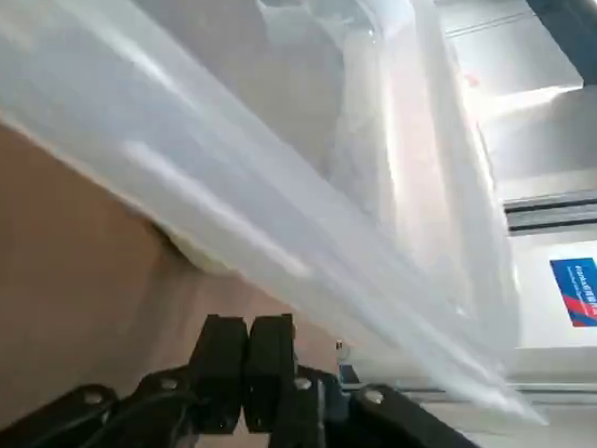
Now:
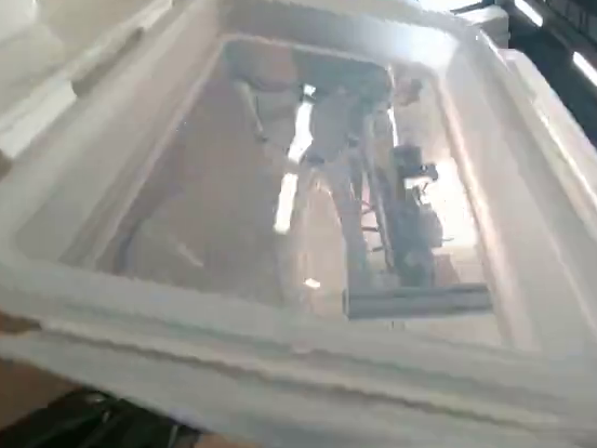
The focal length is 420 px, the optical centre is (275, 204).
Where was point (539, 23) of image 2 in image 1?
out of view
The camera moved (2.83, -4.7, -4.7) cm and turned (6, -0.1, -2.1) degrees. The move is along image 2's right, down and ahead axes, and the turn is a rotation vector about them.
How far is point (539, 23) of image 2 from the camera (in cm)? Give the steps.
Match in image 1: out of view, so can't triangulate
Depth ≈ 458.5 cm
